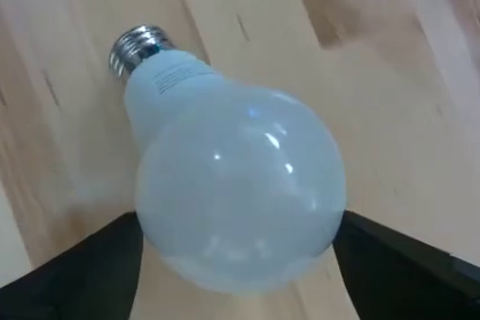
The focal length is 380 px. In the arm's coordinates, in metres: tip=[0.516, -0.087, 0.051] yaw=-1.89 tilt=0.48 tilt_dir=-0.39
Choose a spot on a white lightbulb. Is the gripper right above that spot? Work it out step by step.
White lightbulb: at (237, 188)
Where the gripper would land: (248, 228)
Offset right in the picture ≈ -0.005 m
Offset up in the picture ≈ 0.010 m
Picture right, in the arm's axes = (cos(yaw), sin(yaw)) = (cos(-1.89), sin(-1.89)) = (-0.314, -0.949)
Picture up, in the arm's axes = (-sin(yaw), cos(yaw)) = (0.949, -0.314)
Move = offset right * picture right + offset up * picture up = -0.005 * (-0.314, -0.949) + 0.010 * (0.949, -0.314) = (0.011, 0.002) m
New position = tip + move = (0.516, -0.087) + (0.011, 0.002) = (0.527, -0.085) m
Length of the move = sqrt(0.011^2 + 0.002^2) = 0.011 m
Lined up (within 0.02 m)? 0.011 < 0.02, so yes
